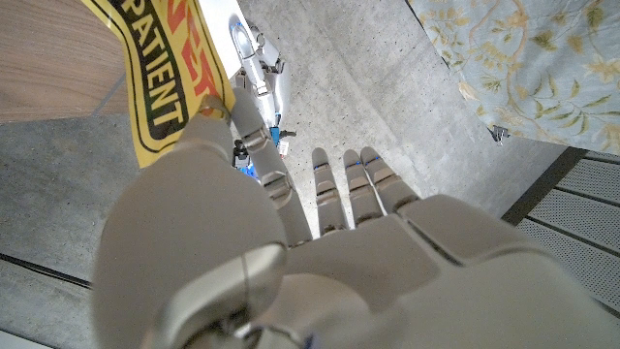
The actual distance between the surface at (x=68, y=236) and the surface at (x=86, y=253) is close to 8 cm.
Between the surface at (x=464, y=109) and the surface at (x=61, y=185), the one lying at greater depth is the surface at (x=464, y=109).
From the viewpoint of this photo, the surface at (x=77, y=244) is 73 cm away.
